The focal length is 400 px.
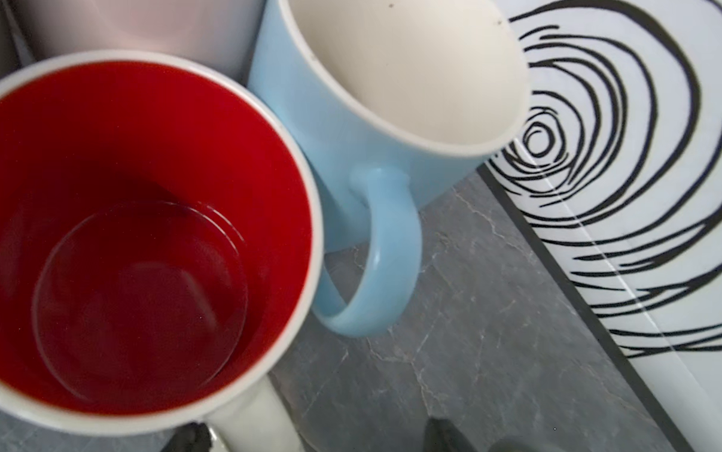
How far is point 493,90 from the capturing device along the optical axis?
13.0cm

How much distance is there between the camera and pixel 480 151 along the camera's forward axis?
0.343ft

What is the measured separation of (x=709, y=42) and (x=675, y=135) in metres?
0.04

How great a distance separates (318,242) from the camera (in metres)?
0.10

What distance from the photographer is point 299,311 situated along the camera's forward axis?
0.295 feet

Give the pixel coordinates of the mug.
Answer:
[121,238]

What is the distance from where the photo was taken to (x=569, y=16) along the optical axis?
24.5 centimetres

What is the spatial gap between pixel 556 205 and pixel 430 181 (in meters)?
0.21

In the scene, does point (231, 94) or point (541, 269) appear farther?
point (541, 269)

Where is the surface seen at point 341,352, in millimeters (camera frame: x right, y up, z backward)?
(-10, -52, -179)

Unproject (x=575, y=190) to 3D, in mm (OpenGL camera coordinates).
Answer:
(137, 22, -278)

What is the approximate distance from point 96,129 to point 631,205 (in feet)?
0.93

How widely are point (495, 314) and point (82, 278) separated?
0.20 meters

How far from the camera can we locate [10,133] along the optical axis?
8.3 cm

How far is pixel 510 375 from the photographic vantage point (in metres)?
0.22

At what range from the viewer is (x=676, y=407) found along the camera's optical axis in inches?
11.22

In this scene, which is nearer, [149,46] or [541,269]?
[149,46]

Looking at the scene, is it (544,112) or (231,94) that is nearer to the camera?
(231,94)
